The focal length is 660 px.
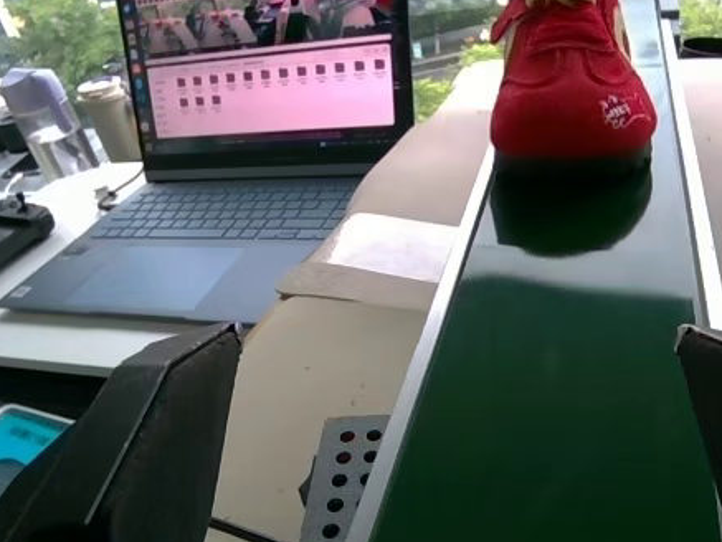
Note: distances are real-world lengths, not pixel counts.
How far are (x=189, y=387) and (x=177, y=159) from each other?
655 mm

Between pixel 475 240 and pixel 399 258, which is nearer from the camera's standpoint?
pixel 475 240

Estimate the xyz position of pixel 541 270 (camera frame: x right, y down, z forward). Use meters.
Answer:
(0.063, 0.000, 0.224)

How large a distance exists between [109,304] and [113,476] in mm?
529

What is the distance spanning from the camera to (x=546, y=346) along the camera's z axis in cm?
18.9

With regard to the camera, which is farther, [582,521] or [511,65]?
[511,65]

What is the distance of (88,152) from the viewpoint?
2.764ft

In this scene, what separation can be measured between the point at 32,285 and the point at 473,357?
0.547 meters

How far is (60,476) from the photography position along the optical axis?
63 millimetres

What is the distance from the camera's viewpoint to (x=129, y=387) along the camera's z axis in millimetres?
75

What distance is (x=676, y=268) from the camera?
0.703ft

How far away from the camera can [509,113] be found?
0.263 m

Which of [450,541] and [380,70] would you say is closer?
[450,541]

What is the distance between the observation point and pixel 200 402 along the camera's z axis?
8.5 centimetres

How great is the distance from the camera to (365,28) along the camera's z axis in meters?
0.594

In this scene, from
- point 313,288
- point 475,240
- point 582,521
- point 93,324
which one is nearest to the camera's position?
point 582,521

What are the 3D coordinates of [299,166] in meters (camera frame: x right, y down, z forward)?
(-0.058, -0.101, 0.648)

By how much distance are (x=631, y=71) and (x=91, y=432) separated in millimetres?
259

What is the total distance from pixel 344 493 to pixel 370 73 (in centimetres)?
46.7

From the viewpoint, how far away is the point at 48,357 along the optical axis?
1.732 ft

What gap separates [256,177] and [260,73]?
0.329 ft

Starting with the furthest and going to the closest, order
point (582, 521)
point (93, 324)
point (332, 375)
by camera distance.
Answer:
point (93, 324)
point (332, 375)
point (582, 521)

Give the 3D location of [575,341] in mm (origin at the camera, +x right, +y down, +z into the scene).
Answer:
(64, 21, 188)
